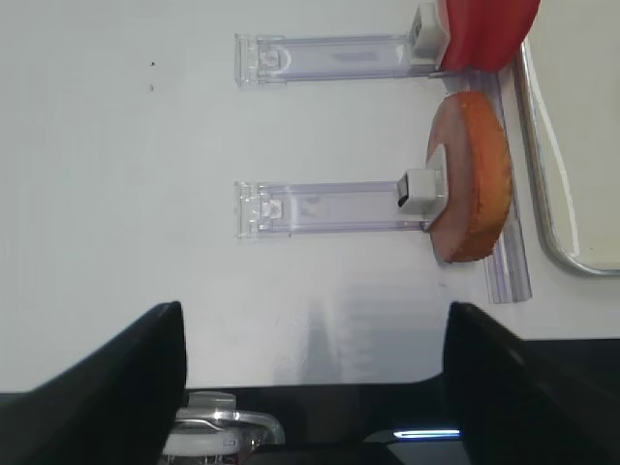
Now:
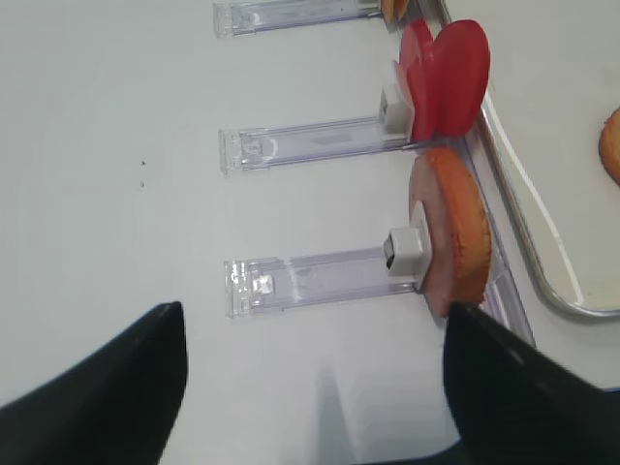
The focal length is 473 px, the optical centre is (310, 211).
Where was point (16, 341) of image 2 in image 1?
[26, 239]
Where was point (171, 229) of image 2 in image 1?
[181, 140]
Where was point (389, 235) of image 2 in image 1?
[405, 175]
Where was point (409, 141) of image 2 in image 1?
[437, 69]
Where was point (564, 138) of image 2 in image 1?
[601, 81]
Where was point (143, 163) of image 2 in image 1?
[153, 64]
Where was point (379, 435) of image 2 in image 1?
[370, 359]
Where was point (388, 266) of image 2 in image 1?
[400, 205]
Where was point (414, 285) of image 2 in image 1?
[421, 224]
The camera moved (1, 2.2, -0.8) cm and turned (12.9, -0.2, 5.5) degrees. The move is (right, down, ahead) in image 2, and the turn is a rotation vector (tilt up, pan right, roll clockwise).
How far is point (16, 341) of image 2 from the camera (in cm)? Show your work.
In image 1: (26, 239)
Lens distortion: small
Corrected for the turn = (26, 239) rotated by (-12.9, 0.2, -5.5) degrees = (24, 378)
Shift in y = 378 - 341 = 37 px
Pixels from centre = 378 - 211 = 167 px
Depth = (focal length * move down - pixels from centre * move ahead) / shift = (473 * 2.2 - 167 * (-0.8)) / 37 = (1040.6 - (-133.6)) / 37 = 1174.2 / 37 = 31.7 cm
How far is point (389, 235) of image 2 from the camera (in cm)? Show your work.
In image 1: (405, 175)
Lens distortion: small
Corrected for the turn = (405, 175) rotated by (-12.9, 0.2, -5.5) degrees = (409, 273)
Shift in y = 273 - 235 = 38 px
Pixels from centre = 273 - 211 = 62 px
Depth = (focal length * move down - pixels from centre * move ahead) / shift = (473 * 2.2 - 62 * (-0.8)) / 38 = (1040.6 - (-49.6)) / 38 = 1090.2 / 38 = 28.7 cm
